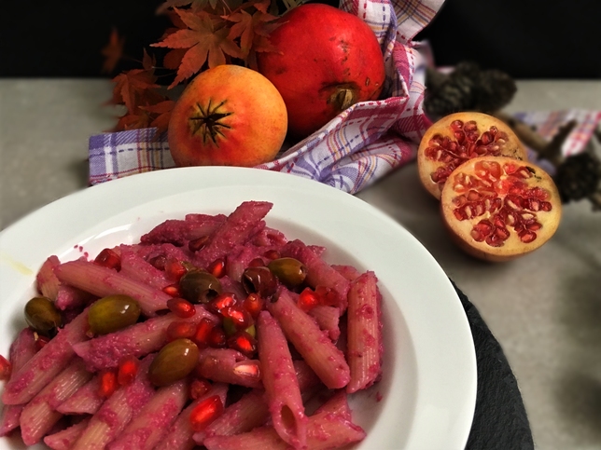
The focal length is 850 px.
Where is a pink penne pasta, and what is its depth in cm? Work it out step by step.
Position in the image: (132, 340)
Opposite edges: (80, 357), (209, 312)
Size in pixels = √((209 − 80)² + (357 − 312)²) = 137 px
Physical size ≈ 5.0 cm
Distance = focal length × physical size ÷ size in pixels = 850 × 5.0 ÷ 137 = 31.0 cm
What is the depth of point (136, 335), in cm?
31.5
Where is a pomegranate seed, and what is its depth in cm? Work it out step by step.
Position in the image: (205, 413)
Opposite edges: (192, 429), (219, 398)
Size in pixels = √((219 − 192)² + (429 − 398)²) = 41 px
Physical size ≈ 1.5 cm
Distance = focal length × physical size ÷ size in pixels = 850 × 1.5 ÷ 41 = 31.1 cm
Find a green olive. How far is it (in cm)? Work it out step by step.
Position in the image: (113, 314)
Opposite edges: (88, 321), (139, 306)
Size in pixels = √((139 − 88)² + (321 − 306)²) = 53 px
Physical size ≈ 2.0 cm
Distance = focal length × physical size ÷ size in pixels = 850 × 2.0 ÷ 53 = 32.1 cm
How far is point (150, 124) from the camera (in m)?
0.45
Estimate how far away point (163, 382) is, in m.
0.31
